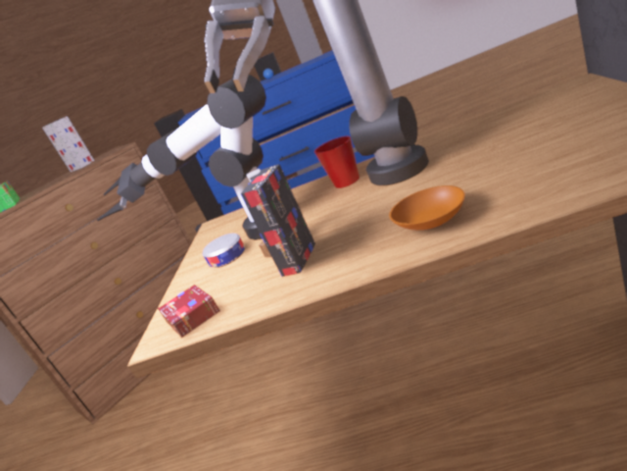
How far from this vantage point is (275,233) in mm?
815

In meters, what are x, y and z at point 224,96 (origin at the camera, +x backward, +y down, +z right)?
(-0.904, -0.252, -0.161)

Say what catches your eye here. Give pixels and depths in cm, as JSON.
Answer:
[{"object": "box", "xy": [189, 310], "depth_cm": 81.3}, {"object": "cup", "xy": [339, 161], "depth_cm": 109.2}, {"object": "bowl", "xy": [427, 207], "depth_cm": 85.7}]

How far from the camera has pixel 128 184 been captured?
1.182 m

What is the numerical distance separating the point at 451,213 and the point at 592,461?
0.720 metres

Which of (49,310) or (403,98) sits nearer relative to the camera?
(403,98)

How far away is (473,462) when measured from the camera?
1.179 metres

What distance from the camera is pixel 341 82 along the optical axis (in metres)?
1.941

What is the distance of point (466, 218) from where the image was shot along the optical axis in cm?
78.4

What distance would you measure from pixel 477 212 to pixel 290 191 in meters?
0.315

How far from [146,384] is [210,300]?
1434mm

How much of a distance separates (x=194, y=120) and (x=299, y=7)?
1.723 metres

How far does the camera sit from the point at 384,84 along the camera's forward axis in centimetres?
97.1

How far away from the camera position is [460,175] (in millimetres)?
936

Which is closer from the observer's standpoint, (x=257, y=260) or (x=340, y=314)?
(x=257, y=260)

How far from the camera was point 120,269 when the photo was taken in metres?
2.000

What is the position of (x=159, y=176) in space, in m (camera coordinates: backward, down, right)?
(-1.182, -0.141, -0.367)

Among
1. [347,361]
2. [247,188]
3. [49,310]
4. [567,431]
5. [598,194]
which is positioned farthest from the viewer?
[49,310]
